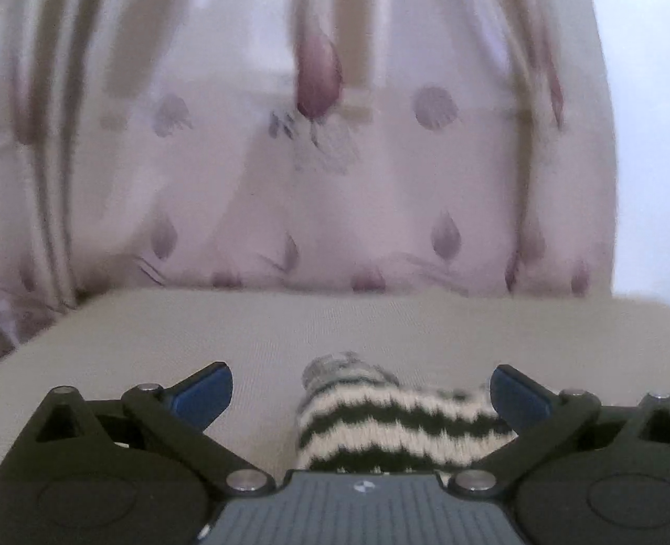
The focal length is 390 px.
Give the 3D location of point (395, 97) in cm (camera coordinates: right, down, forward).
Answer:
(9.5, -28.6, 59.1)

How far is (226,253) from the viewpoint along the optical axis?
68.5 cm

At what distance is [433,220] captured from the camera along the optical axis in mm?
665

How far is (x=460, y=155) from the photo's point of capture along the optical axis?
2.063 ft

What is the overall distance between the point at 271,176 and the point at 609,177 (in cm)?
63.9

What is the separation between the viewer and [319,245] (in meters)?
0.657

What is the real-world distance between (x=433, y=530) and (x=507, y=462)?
2.4 cm

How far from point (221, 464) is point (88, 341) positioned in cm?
52.4

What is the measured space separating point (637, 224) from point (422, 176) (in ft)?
1.640

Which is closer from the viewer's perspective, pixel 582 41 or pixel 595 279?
pixel 582 41

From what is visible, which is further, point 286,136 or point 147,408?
point 286,136

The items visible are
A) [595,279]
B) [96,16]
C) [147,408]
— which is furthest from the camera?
[595,279]

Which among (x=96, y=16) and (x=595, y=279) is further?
(x=595, y=279)

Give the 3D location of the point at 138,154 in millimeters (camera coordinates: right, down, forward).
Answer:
(-352, -208, 613)

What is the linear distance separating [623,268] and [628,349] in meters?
0.341

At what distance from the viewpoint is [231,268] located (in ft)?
2.265

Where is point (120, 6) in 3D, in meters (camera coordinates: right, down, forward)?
(-0.385, -0.463, 0.492)

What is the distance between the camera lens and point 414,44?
56.6 centimetres

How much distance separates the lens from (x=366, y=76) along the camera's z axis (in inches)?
21.92

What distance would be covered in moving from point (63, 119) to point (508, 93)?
798 millimetres

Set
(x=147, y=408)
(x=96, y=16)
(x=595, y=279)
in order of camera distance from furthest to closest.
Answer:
(x=595, y=279), (x=96, y=16), (x=147, y=408)

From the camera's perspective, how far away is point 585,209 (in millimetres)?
632

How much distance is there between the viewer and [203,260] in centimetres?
69.1
